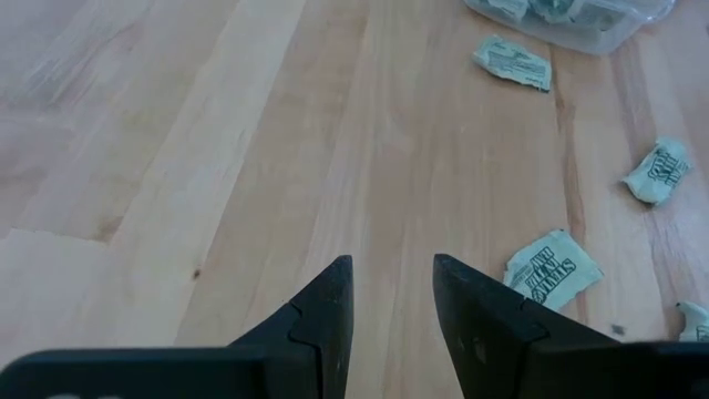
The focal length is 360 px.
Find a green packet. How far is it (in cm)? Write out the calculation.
Pixel: (501, 55)
Edges: (479, 49), (550, 77)
Size in the image = √((550 - 479)² + (77 - 49)²) = 76 px
Physical size ≈ 5.3 cm
Distance = focal length · physical size / size in the image = 360 · 5.3 / 76 = 25.1 cm
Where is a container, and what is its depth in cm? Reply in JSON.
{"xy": [587, 26], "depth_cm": 26.5}
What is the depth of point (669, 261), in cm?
19.5
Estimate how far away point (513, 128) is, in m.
0.227
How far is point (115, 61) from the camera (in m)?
0.220
